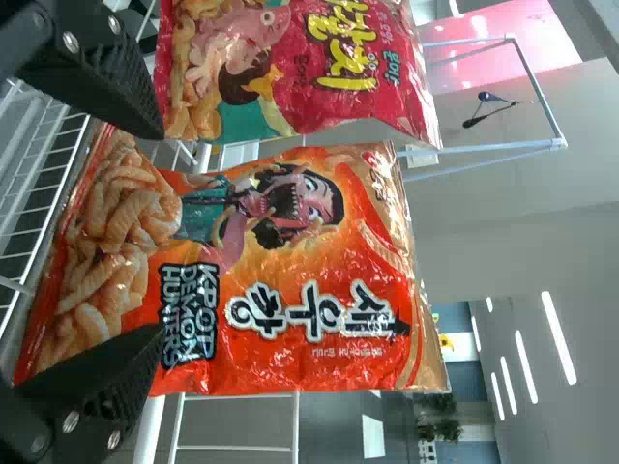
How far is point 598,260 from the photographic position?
4.919 ft

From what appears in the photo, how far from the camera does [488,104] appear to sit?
152.9 centimetres

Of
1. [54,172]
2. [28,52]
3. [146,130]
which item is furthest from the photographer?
[54,172]

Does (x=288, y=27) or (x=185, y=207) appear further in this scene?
(x=288, y=27)

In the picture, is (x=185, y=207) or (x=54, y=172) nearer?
(x=185, y=207)

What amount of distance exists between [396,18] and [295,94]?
0.403 ft

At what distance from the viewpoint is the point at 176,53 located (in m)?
0.283

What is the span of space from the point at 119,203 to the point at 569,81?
1.779 metres

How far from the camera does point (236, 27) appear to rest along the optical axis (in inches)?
11.11

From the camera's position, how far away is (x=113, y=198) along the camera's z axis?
192mm

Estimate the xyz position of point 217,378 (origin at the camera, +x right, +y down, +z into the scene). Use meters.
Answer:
(-0.048, 0.074, 0.189)

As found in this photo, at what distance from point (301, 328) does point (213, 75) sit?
19.7cm

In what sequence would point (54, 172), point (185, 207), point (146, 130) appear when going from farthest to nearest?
point (54, 172)
point (185, 207)
point (146, 130)

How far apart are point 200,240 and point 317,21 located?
0.634 ft

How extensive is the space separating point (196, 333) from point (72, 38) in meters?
0.136

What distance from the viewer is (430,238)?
138.1 centimetres

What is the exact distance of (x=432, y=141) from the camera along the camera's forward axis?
0.293m

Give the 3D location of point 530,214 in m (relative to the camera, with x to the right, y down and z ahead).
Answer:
(0.714, -0.052, 1.248)

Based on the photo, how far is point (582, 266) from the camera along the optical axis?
1.543m

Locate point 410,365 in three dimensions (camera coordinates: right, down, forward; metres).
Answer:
(0.054, 0.076, 0.211)

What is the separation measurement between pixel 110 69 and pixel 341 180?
0.470ft

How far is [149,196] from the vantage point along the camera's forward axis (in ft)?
0.640
